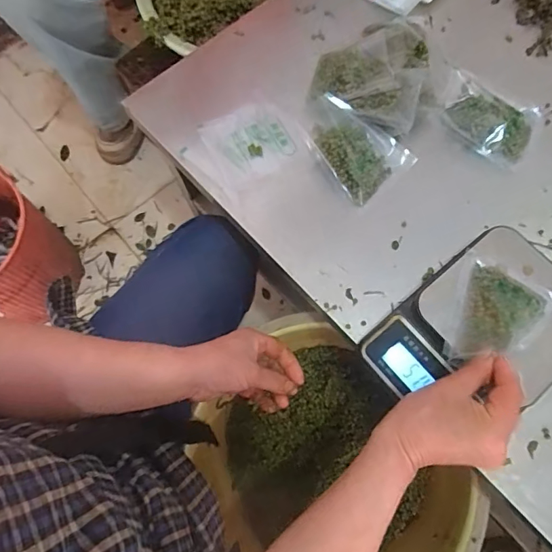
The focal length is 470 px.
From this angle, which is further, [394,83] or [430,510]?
[430,510]

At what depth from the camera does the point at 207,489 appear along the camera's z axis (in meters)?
0.476

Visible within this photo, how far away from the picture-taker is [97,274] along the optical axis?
41.28 inches

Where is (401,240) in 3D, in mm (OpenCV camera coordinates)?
(148, -42, 550)

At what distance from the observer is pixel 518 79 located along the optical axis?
0.626 metres

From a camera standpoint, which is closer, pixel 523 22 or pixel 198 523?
pixel 198 523

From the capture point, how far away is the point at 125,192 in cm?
114.3

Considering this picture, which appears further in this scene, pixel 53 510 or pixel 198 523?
pixel 198 523

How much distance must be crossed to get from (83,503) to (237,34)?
24.43 inches

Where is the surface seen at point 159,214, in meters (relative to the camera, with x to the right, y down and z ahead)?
(-0.269, -0.142, 1.090)

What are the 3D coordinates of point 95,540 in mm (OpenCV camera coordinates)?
(-96, 141, 254)

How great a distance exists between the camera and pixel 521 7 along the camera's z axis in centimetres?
65.4

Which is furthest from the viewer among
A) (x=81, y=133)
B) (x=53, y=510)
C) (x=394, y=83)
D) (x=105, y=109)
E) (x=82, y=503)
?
(x=81, y=133)

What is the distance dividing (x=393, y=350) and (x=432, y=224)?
0.557ft

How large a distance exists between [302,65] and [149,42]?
0.468 metres

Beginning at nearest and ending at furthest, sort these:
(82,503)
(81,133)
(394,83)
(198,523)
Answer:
(82,503)
(198,523)
(394,83)
(81,133)

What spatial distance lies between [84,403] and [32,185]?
88.7 centimetres

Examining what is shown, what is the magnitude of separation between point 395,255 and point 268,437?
12.25 inches

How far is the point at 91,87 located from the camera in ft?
2.930

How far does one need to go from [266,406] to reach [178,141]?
345 mm

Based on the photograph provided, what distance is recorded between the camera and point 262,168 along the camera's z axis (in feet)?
1.924

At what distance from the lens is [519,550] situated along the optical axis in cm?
78.6

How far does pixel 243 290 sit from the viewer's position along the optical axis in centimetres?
66.3
